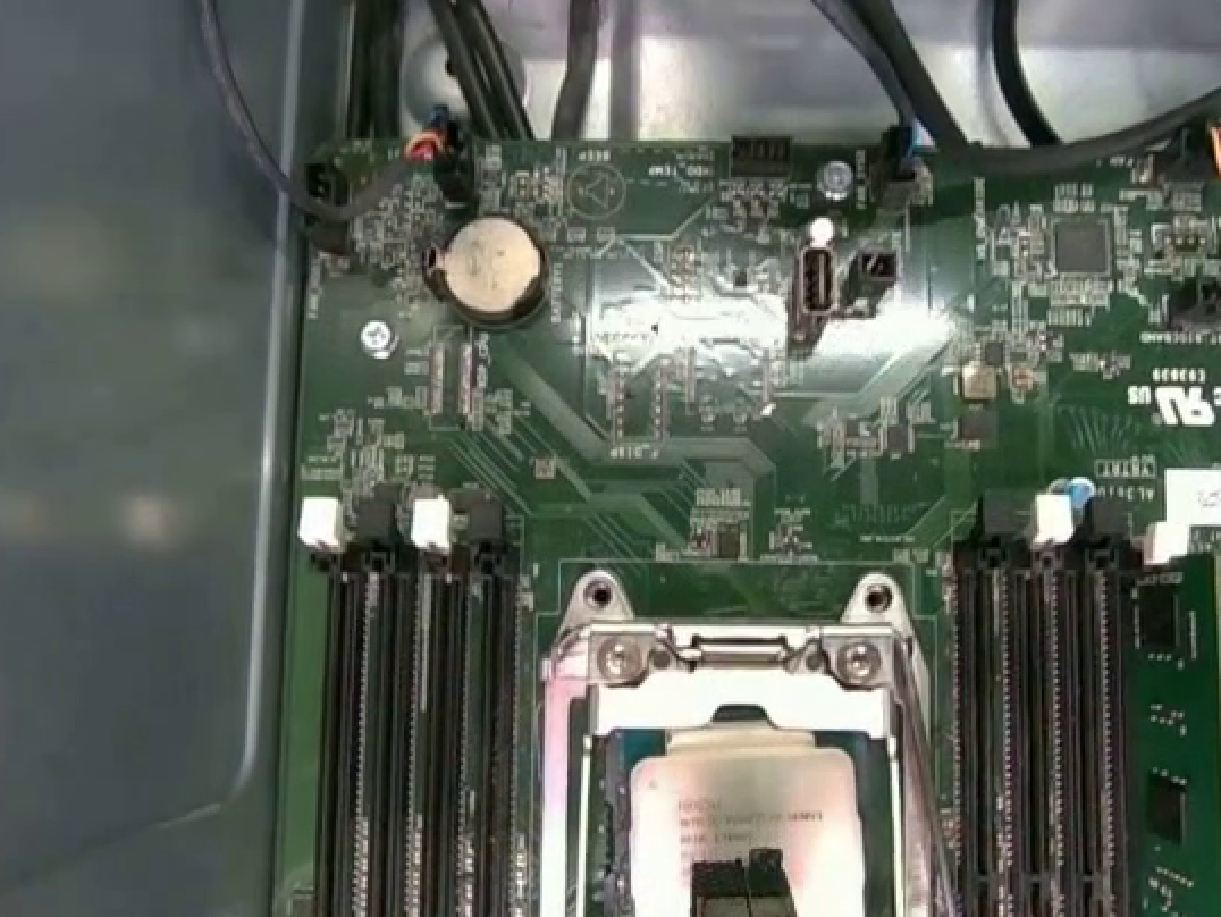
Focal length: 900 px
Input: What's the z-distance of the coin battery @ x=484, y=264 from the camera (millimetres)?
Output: Maybe 181 mm.
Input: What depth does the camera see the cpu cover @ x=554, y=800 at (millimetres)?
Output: It's about 174 mm away.
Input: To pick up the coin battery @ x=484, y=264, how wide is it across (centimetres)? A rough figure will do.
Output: I'd estimate 2 cm.
